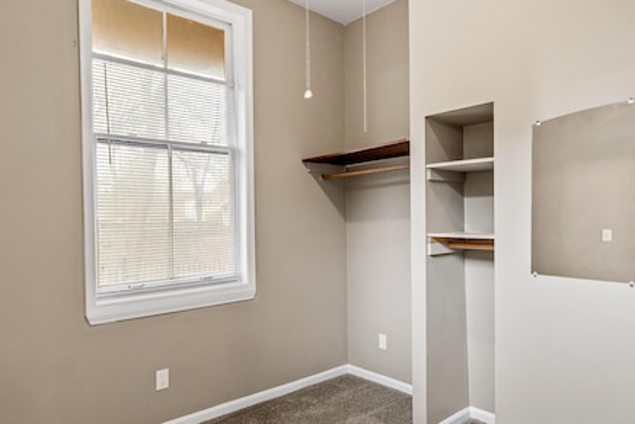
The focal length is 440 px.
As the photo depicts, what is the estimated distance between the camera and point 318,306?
143 inches

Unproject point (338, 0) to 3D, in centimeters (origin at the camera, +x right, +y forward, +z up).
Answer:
(17, 347, 163)

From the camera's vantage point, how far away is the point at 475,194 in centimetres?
289

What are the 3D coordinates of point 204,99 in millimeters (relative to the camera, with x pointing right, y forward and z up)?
(-786, 3123, 778)

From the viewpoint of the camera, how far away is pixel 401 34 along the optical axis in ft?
11.2

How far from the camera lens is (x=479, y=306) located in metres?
2.88

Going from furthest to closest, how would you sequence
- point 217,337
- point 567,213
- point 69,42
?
point 217,337 > point 69,42 > point 567,213

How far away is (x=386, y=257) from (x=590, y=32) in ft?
6.69

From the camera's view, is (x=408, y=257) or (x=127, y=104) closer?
(x=127, y=104)

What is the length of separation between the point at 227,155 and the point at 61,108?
42.6 inches

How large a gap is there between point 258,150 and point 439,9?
4.98 feet

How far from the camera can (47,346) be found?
235 centimetres

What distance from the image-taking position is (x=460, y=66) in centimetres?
249

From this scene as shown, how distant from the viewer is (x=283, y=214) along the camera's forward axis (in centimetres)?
342

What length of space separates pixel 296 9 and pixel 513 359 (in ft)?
9.67

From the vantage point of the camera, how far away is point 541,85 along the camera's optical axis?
216 centimetres

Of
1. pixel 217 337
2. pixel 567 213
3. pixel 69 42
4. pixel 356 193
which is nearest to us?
pixel 567 213

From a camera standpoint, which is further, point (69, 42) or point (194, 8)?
point (194, 8)

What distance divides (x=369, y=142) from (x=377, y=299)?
4.28 ft

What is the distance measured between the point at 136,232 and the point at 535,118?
2.35 meters

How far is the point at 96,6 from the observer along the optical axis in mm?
2680

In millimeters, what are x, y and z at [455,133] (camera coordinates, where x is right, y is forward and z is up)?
(900, 2879, 509)

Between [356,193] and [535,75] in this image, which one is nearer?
[535,75]
